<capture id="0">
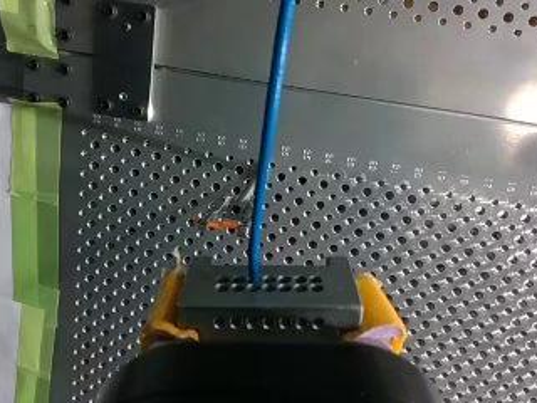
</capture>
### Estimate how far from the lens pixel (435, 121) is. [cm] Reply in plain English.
The depth of pixel (435, 121) is 44.0 cm.

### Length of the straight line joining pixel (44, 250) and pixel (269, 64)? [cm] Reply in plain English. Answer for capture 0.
The actual distance between pixel (44, 250) and pixel (269, 64) is close to 29.7 cm.

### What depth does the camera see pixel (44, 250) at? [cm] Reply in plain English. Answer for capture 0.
The estimated depth of pixel (44, 250) from the camera is 51.8 cm.

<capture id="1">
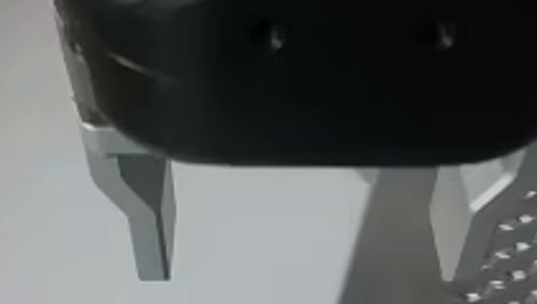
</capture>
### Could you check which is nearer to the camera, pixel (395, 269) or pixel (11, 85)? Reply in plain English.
Of pixel (11, 85) and pixel (395, 269), the one nearer the lens is pixel (395, 269).

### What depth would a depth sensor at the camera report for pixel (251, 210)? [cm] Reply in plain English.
The distance between the lens and pixel (251, 210) is 45.2 cm.

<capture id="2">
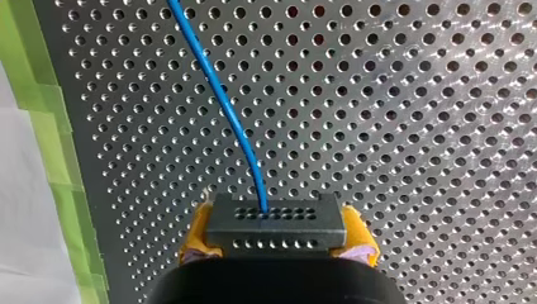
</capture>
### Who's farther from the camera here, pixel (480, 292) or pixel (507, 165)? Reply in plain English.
In terms of distance to the camera, between pixel (480, 292) and pixel (507, 165) the larger belongs to pixel (480, 292).

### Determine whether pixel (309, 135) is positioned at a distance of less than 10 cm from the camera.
No

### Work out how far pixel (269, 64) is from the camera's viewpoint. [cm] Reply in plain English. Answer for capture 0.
Pixel (269, 64) lies at roughly 44.3 cm from the camera.

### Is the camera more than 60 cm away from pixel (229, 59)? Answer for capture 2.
No

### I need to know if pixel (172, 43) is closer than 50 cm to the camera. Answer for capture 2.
Yes

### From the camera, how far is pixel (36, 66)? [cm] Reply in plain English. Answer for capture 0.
Measured from the camera, pixel (36, 66) is 46.6 cm away.

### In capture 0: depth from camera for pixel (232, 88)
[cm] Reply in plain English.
The distance between the camera and pixel (232, 88) comes out to 45.2 cm.

